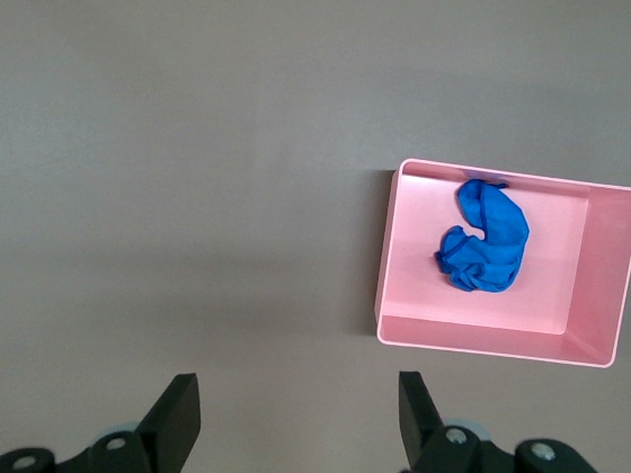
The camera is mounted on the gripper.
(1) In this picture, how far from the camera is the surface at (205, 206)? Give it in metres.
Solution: The z-distance from the camera to the surface at (205, 206) is 0.655 metres.
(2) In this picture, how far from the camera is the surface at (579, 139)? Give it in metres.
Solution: The z-distance from the camera to the surface at (579, 139) is 0.636 metres.
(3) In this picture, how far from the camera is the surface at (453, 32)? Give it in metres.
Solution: The z-distance from the camera to the surface at (453, 32) is 0.620 metres.
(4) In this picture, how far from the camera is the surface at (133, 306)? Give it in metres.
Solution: The z-distance from the camera to the surface at (133, 306) is 0.675 metres.
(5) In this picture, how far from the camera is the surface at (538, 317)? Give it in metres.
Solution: The z-distance from the camera to the surface at (538, 317) is 0.670 metres.
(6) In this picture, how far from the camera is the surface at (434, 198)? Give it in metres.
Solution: The z-distance from the camera to the surface at (434, 198) is 0.650 metres.
